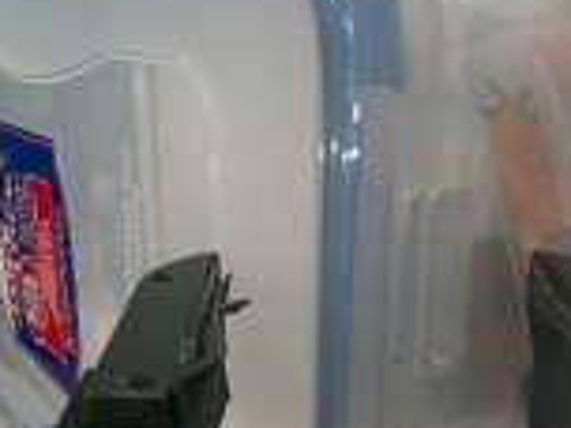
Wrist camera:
farther from camera: the point at [159, 223] or the point at [520, 302]?
Options: the point at [159, 223] | the point at [520, 302]
the point at [159, 223]
Compute the depth of the point at [373, 69] in camera coordinates.
Options: 0.179 meters | 0.084 meters | 0.018 meters | 0.039 meters
0.084 meters
Judging from the image, how far is the point at [501, 197] from the point at [411, 407]?
Options: 0.013 meters | 0.120 meters | 0.027 meters | 0.057 meters
0.027 meters
